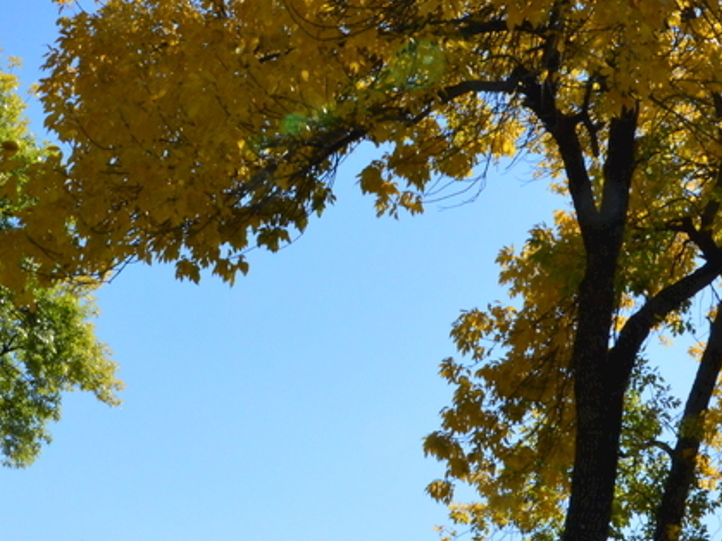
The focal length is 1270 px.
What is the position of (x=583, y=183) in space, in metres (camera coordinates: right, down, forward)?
(1.56, -0.63, 9.42)

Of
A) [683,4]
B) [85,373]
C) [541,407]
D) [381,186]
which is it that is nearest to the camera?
[683,4]

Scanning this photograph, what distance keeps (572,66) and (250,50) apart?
1918 mm

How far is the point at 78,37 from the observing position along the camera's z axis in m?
8.45

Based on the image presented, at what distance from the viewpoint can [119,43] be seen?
27.3ft

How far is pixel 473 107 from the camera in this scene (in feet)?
34.4

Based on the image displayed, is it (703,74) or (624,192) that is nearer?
(703,74)

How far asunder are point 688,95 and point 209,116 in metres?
2.78

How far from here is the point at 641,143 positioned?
37.4 ft

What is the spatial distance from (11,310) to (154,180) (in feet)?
50.2

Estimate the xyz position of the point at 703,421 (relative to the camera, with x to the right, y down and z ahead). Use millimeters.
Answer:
(2942, 1292, 11818)

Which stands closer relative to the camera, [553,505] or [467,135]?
[467,135]

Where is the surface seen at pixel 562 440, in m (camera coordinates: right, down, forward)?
(1.66, 1.41, 11.20)

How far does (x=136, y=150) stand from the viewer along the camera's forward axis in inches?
296

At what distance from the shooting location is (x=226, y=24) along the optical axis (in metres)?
8.26

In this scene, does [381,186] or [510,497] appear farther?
[510,497]

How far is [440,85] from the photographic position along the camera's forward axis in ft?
28.0

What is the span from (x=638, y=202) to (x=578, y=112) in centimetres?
235

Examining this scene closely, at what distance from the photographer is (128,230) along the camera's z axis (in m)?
7.81

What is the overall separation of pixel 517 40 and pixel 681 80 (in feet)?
4.96

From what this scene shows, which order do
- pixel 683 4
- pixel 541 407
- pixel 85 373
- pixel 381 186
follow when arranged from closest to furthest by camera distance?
1. pixel 683 4
2. pixel 381 186
3. pixel 541 407
4. pixel 85 373

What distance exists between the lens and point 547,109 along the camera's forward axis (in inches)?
367

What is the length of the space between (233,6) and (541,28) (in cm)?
199
